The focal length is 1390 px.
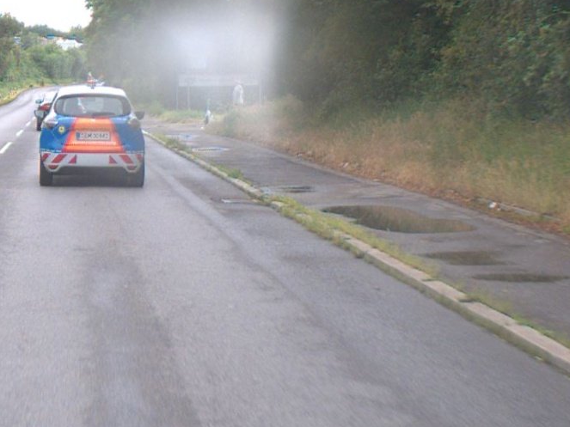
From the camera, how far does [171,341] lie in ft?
27.9

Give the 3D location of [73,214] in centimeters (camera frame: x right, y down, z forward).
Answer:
(-254, 2, 1669)

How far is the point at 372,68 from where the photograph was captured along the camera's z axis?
97.0 feet

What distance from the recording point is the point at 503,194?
56.9ft

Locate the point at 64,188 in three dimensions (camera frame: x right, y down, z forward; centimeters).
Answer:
(-328, -34, 2065)

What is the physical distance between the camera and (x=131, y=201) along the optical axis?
743 inches

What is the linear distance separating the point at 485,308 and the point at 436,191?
9726mm

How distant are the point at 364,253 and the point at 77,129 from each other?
8.83 m

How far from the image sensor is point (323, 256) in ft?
42.7

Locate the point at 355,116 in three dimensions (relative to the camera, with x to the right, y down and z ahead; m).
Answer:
(1.50, -2.00, 30.30)

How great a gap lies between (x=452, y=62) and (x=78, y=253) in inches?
546

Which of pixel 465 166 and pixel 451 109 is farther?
pixel 451 109

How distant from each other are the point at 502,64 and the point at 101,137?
6.13 metres

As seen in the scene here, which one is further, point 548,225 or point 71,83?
point 71,83

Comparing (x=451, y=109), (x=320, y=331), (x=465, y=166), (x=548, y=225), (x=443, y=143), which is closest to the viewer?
(x=320, y=331)

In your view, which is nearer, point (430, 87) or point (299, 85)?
point (430, 87)

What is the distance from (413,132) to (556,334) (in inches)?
590

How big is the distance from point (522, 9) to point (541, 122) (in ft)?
7.61

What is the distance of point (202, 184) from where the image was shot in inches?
871

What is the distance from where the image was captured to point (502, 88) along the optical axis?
2160 cm

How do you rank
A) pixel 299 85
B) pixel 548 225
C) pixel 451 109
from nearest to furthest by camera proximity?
1. pixel 548 225
2. pixel 451 109
3. pixel 299 85

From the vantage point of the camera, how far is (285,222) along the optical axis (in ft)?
53.1

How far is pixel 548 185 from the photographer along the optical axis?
16362 mm
